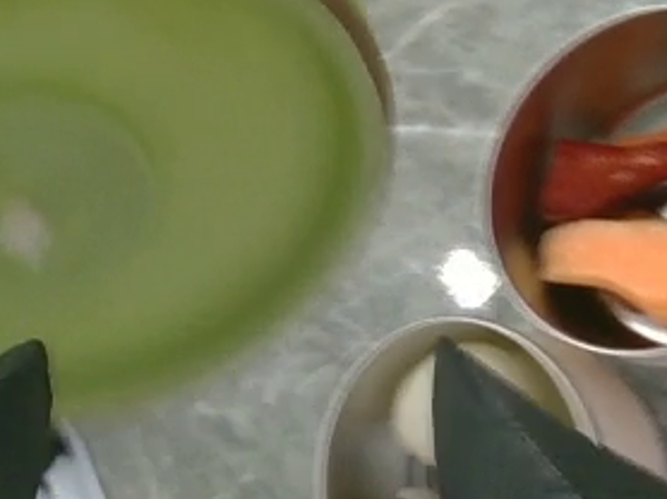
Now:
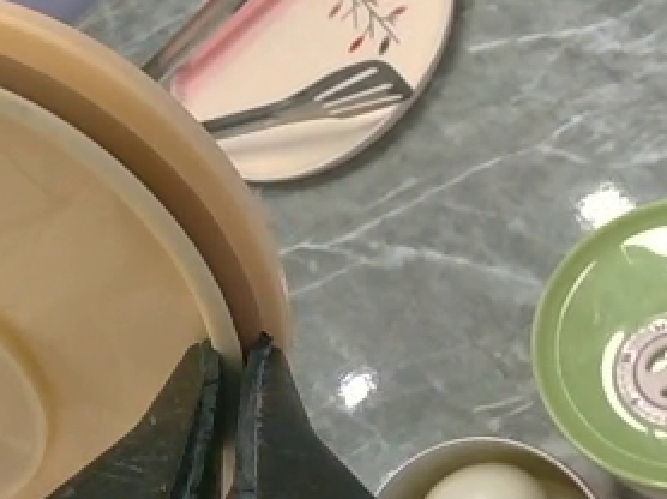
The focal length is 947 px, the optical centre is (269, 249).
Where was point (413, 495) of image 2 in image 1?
[383, 393]
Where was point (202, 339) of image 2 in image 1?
moved
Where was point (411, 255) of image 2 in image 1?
hidden
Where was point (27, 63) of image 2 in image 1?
moved
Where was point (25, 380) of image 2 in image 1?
moved
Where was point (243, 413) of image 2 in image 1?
on the gripper
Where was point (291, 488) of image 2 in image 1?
on the gripper
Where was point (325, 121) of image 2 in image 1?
hidden
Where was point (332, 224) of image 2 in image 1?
hidden
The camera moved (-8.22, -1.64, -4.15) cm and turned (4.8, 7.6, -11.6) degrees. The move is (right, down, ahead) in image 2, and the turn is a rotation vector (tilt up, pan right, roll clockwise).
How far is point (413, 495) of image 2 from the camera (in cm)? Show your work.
Match in image 1: (383, 393)
Lens distortion: small
Without the rotation = (383, 393) rotated by (-4.8, -7.6, 11.6) degrees = (219, 482)
Parallax in x = 219 - 413 = -194 px
Pixels from centre = 219 - 269 = -50 px
Depth = (focal length * move right - pixels from centre * move ahead) / parallax = (947 * (-8.22) - (-50) * (-4.15)) / (-194) = (-7784.34 - 207.5) / (-194) = -7991.84 / (-194) = 41.2 cm
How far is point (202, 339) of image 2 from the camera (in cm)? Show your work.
Match in image 1: it moved, so can't triangulate
Depth by eye ≈ 14.3 cm
